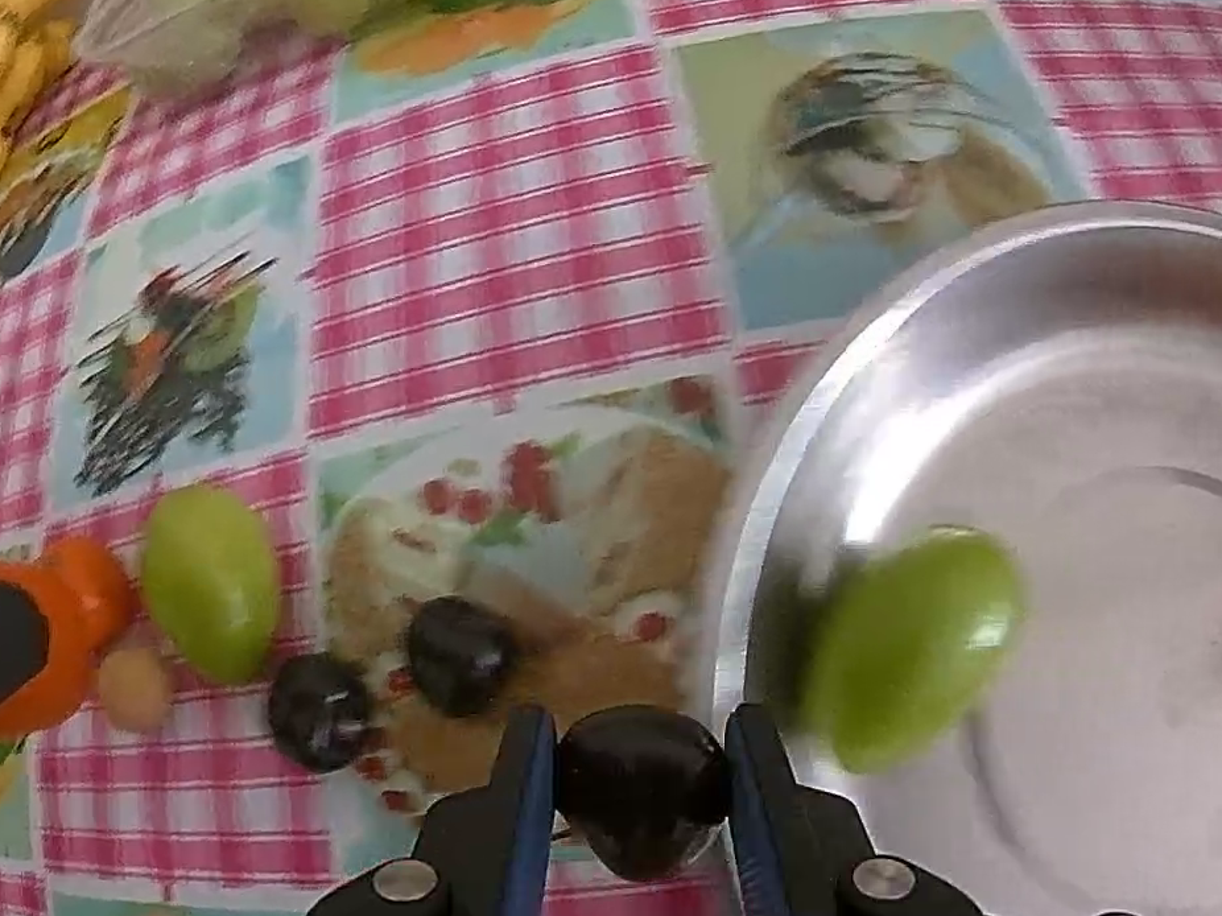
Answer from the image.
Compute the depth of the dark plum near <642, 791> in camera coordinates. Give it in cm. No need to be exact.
11 centimetres

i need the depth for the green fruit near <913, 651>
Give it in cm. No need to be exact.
15 centimetres

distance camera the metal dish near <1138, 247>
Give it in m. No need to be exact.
0.16 metres

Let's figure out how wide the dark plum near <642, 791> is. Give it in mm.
24 millimetres

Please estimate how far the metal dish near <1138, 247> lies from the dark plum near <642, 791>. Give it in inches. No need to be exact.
7 inches

